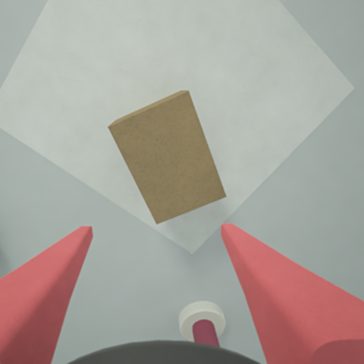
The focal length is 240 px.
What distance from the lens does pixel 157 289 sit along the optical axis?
0.444 metres

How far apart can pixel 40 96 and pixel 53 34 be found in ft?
0.254

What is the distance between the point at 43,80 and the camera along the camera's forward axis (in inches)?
11.74

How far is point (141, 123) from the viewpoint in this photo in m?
0.265

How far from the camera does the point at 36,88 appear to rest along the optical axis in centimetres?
30.0

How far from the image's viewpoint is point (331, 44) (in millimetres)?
332

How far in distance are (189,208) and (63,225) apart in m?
0.216

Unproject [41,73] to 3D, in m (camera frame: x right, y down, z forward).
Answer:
(-0.182, -0.140, 0.295)

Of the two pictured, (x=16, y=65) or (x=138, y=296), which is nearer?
(x=16, y=65)

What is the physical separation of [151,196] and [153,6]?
23.1 cm

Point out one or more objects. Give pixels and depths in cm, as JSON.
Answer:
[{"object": "box", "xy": [168, 156], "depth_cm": 28.3}]

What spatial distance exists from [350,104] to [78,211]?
0.434 m

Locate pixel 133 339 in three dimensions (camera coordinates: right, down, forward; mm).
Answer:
(-102, 325, 484)

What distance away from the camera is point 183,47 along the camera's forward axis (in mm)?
308

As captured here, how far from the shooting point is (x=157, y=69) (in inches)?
12.33

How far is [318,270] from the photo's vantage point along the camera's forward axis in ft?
1.549
